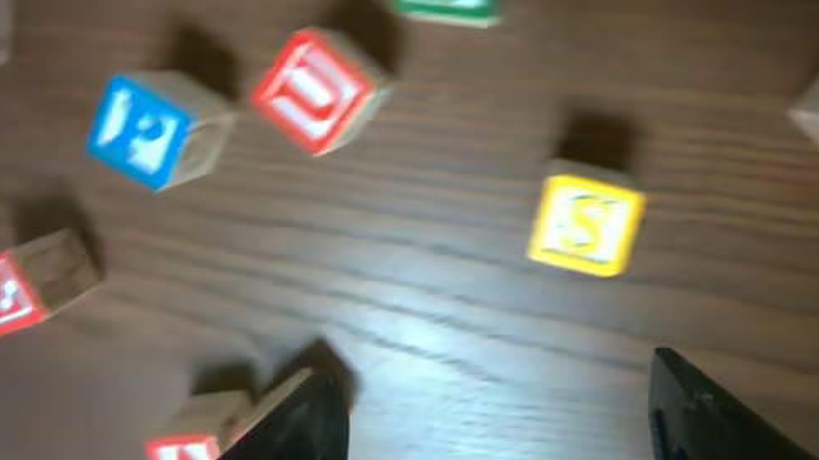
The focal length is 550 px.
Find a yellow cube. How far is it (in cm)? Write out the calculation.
Position in the image: (593, 201)
Edges: (540, 207), (634, 231)
Size in the image = sqrt((634 - 540)^2 + (231 - 207)^2) = 97 px
True size: about 3.1 cm
Distance = focal length * true size / size in the image = 550 * 3.1 / 97 = 17.6 cm
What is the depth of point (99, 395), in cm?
25.0
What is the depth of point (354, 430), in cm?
24.2
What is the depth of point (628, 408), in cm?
22.8
